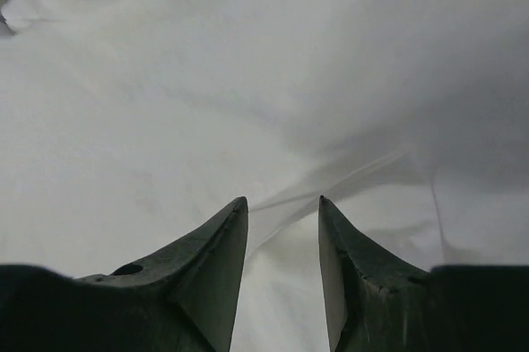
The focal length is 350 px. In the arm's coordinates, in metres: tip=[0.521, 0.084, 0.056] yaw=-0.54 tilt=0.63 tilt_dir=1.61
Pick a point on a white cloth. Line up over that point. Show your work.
White cloth: pixel (395, 83)
Going straight down, the gripper lands at: (311, 175)
Error right in the image ≈ 0.038 m
Error up in the image ≈ 0.048 m
Image right, in the arm's axes = (cos(yaw), sin(yaw)) = (cos(-0.54), sin(-0.54)) = (0.858, -0.514)
Image up, in the arm's axes = (-sin(yaw), cos(yaw)) = (0.514, 0.858)
Move = error right · image right + error up · image up = 0.038 · (0.858, -0.514) + 0.048 · (0.514, 0.858) = (0.057, 0.022) m
Goal = tip + move = (0.521, 0.084) + (0.057, 0.022) = (0.578, 0.106) m
Length of the move = √(0.057² + 0.022²) = 0.061 m
Lined up already (within 0.02 m)? 0.061 ≥ 0.02, so no
